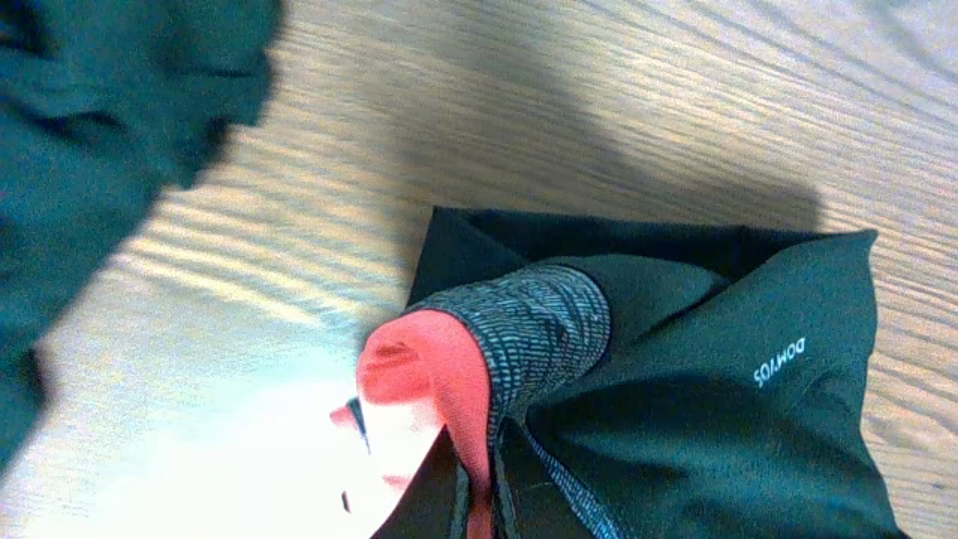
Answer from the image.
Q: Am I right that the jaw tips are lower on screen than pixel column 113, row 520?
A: no
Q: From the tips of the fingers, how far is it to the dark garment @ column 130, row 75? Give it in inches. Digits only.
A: 7.5
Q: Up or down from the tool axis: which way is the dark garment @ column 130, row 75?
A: up
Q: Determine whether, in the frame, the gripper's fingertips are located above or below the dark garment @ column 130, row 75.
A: below
